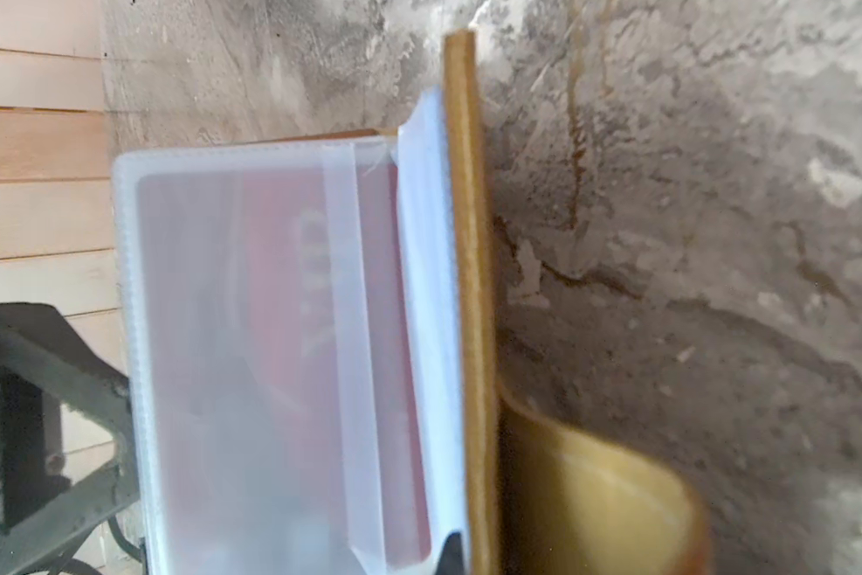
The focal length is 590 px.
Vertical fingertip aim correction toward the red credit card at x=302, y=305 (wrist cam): Up
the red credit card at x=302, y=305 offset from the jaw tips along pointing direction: 3.5 cm
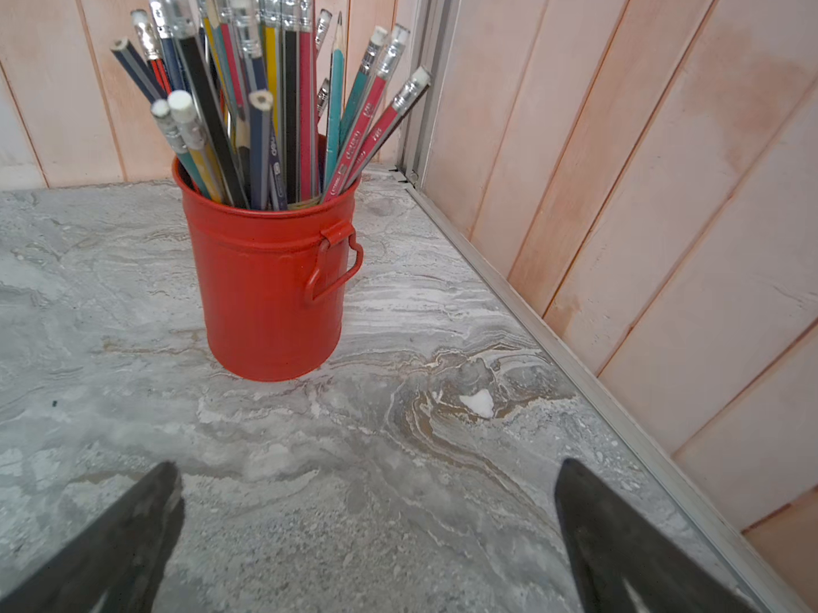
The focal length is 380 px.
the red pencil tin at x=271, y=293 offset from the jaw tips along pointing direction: 10.5 cm
